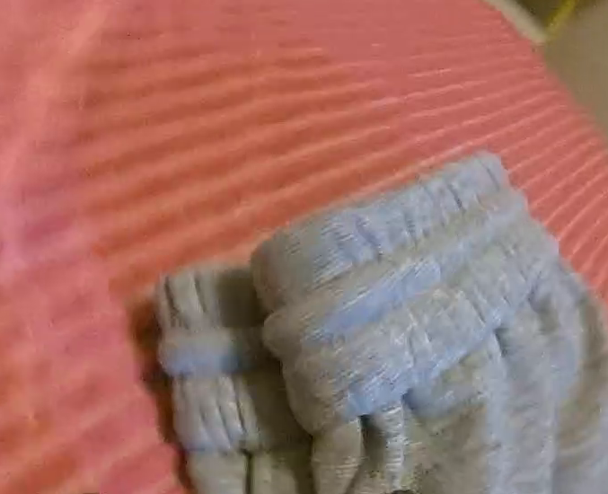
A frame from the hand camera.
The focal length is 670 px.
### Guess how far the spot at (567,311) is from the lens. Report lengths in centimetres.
around 23.1 cm

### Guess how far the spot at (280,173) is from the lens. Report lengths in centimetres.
around 24.6 cm

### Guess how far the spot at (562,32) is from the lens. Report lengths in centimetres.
around 179.0 cm

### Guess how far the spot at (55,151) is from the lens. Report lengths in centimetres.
around 19.0 cm

